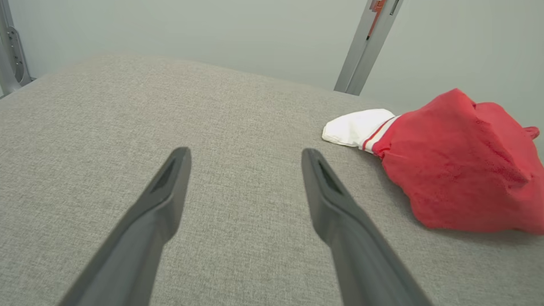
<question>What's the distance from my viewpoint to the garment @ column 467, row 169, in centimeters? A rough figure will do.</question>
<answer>24</answer>
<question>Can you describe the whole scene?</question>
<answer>Two dark grey gripper fingers reach in from the bottom over a grey, fabric-like surface that is mostly empty. A crumpled red cloth item with a white striped end lies on the right. Behind the surface is a pale wall or panel with metal posts.</answer>
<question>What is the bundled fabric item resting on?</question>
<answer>A grey textured surface</answer>
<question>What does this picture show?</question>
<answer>A crumpled red fabric item with a white, red-striped end lies on a grey textured surface in front of two gripper fingers.</answer>
